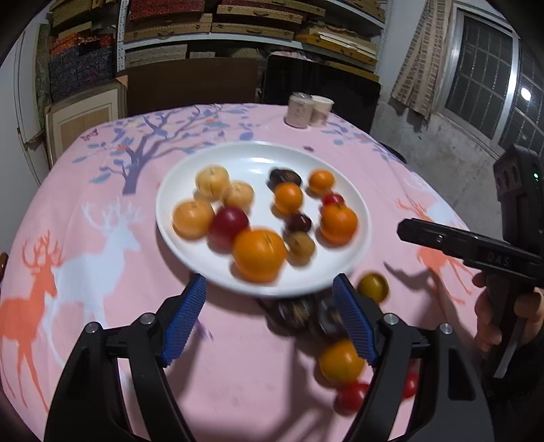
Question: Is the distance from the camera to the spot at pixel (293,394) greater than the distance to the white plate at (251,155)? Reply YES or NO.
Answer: NO

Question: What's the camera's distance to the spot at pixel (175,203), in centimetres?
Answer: It's roughly 22.6 cm from the lens.

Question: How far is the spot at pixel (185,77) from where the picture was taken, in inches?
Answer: About 37.4 in from the camera.

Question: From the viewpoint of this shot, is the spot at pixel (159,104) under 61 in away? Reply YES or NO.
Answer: YES

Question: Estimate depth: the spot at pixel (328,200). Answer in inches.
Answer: About 10.1 in from the camera.

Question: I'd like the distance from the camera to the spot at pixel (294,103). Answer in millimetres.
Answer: It's roughly 472 mm from the lens.

